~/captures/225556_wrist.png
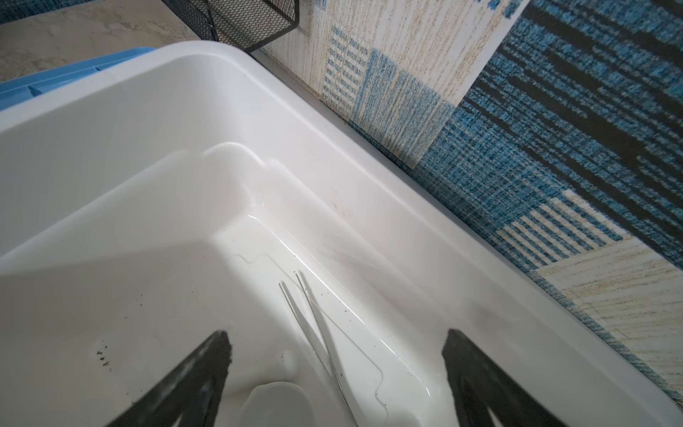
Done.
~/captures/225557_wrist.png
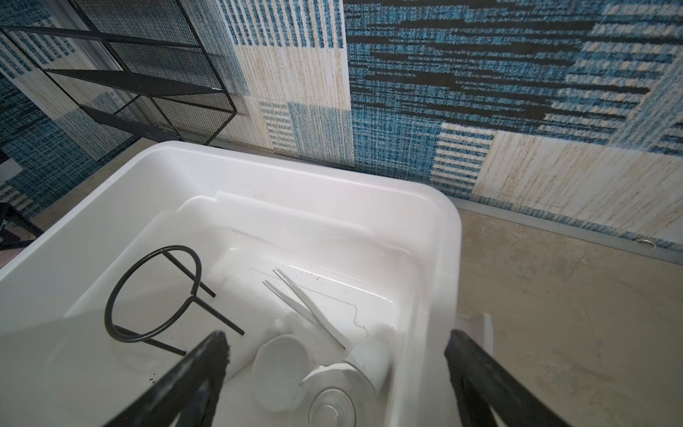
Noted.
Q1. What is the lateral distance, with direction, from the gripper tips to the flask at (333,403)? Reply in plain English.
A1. The lateral offset of the flask at (333,403) from the gripper fingertips is 0.2 cm to the left.

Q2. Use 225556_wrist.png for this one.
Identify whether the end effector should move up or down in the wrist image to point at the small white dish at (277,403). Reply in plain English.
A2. To line up on the small white dish at (277,403), the camera view shows the gripper should go down.

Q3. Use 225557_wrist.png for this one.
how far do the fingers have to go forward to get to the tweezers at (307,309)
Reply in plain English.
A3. In the gripper's forward direction, the gap from the tips to the tweezers at (307,309) measures 16.2 cm.

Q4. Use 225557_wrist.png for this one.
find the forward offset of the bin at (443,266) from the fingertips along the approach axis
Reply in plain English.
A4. Measured along the approach axis, the fingertips are short of the bin at (443,266) by 5.3 cm.

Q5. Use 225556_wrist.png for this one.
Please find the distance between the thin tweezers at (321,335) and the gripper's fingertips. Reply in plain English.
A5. The thin tweezers at (321,335) are located 15.9 cm from the end effector's fingertips.

